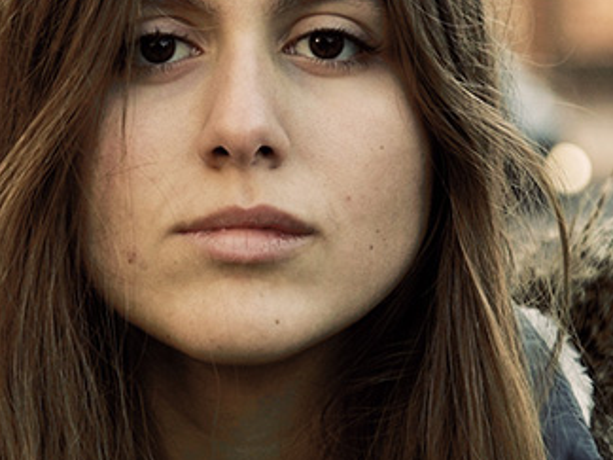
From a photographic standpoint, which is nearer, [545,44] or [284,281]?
[284,281]

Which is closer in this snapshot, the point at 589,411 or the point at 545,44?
the point at 589,411

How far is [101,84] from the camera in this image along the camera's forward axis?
1532mm

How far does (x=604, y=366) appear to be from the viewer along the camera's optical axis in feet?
5.77

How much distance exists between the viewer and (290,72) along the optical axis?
1546 millimetres

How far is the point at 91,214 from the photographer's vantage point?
5.20 ft

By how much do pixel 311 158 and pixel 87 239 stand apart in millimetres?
222

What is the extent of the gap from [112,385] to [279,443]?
0.54 ft

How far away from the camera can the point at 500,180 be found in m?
1.65

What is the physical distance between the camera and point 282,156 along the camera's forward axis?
1514 millimetres

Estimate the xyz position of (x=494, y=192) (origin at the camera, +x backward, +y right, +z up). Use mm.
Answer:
(-1645, 172, 35)

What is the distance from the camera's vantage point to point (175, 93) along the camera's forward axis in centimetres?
154

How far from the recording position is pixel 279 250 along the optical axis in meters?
1.52

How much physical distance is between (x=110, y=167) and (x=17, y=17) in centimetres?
17

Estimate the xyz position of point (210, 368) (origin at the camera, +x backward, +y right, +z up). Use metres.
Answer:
(-1.68, -0.09, -0.13)

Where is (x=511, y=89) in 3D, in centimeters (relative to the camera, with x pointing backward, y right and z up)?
(-188, 21, 15)

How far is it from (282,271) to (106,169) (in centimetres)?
18

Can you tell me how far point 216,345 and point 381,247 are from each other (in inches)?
6.8

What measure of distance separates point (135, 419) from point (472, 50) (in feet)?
1.52

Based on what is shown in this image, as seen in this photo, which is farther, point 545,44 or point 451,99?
point 545,44

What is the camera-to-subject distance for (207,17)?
1538 millimetres
